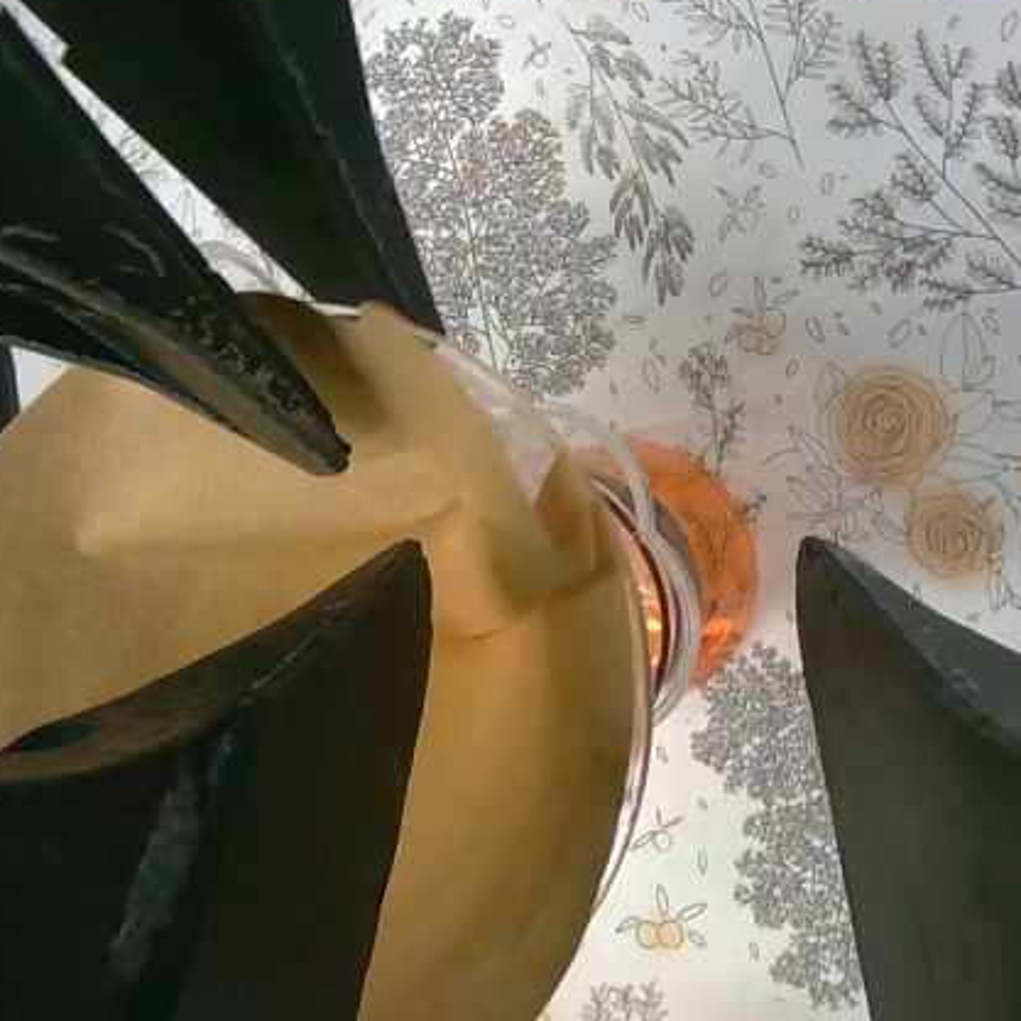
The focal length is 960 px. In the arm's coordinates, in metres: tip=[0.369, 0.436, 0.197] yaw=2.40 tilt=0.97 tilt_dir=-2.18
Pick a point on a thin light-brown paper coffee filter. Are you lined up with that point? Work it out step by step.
Thin light-brown paper coffee filter: pixel (123, 537)
Spot straight below the gripper: (607, 568)
Gap right in the picture ≈ -0.068 m
Gap up in the picture ≈ 0.005 m
Picture right, in the arm's axes = (cos(yaw), sin(yaw)) = (cos(2.40), sin(2.40)) = (-0.737, 0.675)
Picture up, in the arm's axes = (-sin(yaw), cos(yaw)) = (-0.675, -0.737)
Move = gap right × picture right + gap up × picture up = -0.068 × (-0.737, 0.675) + 0.005 × (-0.675, -0.737) = (0.047, -0.050) m
Target = tip + move = (0.369, 0.436) + (0.047, -0.050) = (0.416, 0.386) m
Length of the move = √(0.047² + (-0.050)²) = 0.069 m
Lined up (within 0.02 m)? 0.069 ≥ 0.02, so no
